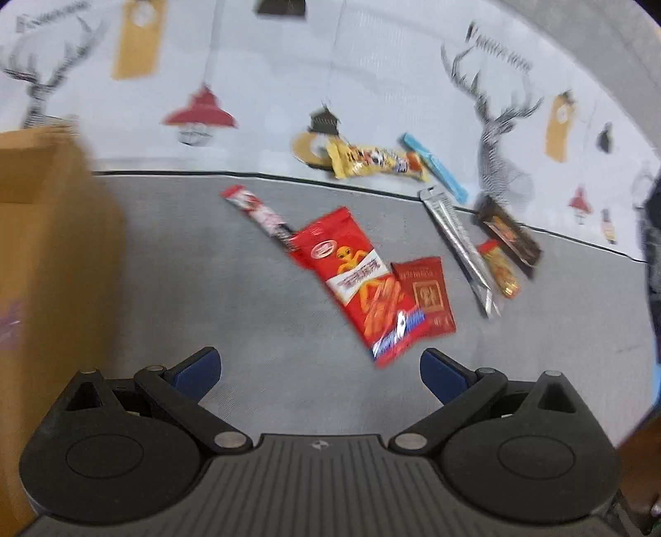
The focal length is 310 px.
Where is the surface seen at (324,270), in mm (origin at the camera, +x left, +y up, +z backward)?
(-2, 5, -266)

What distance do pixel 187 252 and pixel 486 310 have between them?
305mm

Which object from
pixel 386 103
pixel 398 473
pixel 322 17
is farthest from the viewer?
pixel 386 103

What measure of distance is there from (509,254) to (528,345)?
0.116m

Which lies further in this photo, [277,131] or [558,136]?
[558,136]

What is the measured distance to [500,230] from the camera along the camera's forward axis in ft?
1.063

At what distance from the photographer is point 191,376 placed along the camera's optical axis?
10.7 cm

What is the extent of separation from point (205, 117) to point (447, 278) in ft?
0.999

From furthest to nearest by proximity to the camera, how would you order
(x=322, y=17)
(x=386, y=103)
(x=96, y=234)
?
(x=386, y=103), (x=322, y=17), (x=96, y=234)

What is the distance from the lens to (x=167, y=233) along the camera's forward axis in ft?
0.811

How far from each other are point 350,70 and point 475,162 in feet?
0.628

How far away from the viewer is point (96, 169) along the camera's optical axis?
24.4 cm

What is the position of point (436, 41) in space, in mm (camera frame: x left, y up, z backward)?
(-139, 283, -272)

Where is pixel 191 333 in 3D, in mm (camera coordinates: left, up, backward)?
(105, -46, -229)

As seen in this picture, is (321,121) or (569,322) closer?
(321,121)

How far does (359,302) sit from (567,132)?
0.461 metres

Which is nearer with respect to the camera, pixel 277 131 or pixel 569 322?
pixel 277 131

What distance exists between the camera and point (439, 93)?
307mm

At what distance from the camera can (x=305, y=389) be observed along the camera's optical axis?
0.781 feet

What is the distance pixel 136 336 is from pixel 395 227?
0.261m

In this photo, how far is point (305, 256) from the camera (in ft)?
0.877

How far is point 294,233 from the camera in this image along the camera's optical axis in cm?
27.1

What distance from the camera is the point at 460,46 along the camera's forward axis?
276 mm
